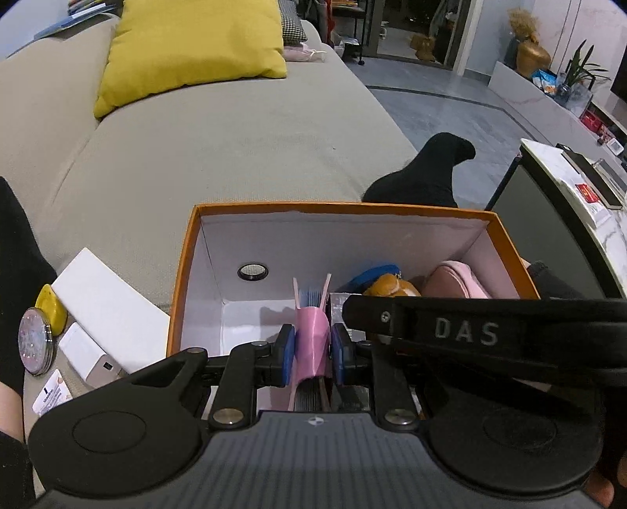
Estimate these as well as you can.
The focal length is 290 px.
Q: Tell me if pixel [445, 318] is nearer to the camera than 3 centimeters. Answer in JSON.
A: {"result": false}
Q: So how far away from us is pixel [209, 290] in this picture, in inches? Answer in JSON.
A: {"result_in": 7.7}
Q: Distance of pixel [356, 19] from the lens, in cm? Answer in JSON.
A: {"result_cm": 153.4}
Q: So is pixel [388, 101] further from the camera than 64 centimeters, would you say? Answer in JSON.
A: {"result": true}
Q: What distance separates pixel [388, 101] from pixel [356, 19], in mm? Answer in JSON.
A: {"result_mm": 879}
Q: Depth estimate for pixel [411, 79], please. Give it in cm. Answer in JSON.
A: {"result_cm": 168.0}
